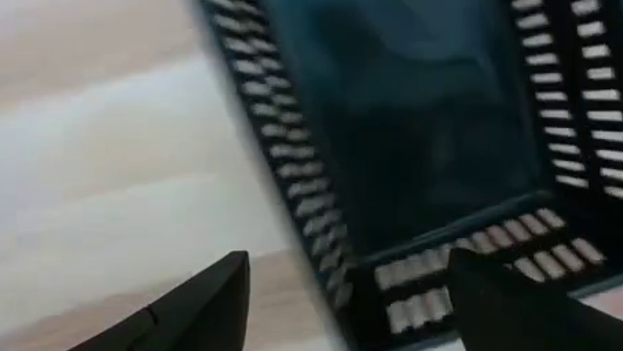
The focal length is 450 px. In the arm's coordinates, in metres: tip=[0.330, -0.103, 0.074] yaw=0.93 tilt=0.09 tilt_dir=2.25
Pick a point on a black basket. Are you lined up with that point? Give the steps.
Black basket: pixel (438, 62)
Where the gripper would land: (331, 207)
Offset right in the picture: about 0.041 m
Offset up in the picture: about 0.052 m
Picture right, in the arm's axes = (cos(yaw), sin(yaw)) = (cos(0.93), sin(0.93)) = (0.598, 0.802)
Picture up, in the arm's axes = (-sin(yaw), cos(yaw)) = (-0.802, 0.598)
Move = offset right * picture right + offset up * picture up = 0.041 * (0.598, 0.802) + 0.052 * (-0.802, 0.598) = (-0.017, 0.064) m
Target = tip + move = (0.330, -0.103) + (-0.017, 0.064) = (0.313, -0.039) m
Distance to move = sqrt((-0.017)^2 + 0.064^2) = 0.066 m
Lined up (within 0.02 m)? 0.066 >= 0.02, so no
